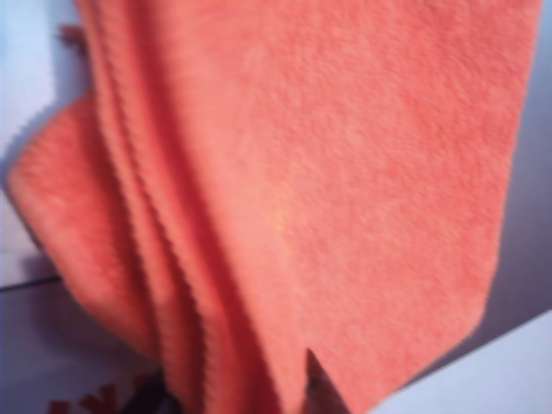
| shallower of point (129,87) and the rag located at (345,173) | Point (129,87) |
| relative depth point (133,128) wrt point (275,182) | -0.030 meters |
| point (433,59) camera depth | 0.137 meters |
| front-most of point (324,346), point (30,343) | Point (30,343) |
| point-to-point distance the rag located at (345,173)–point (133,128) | 0.071 meters |
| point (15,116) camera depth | 0.095 meters |
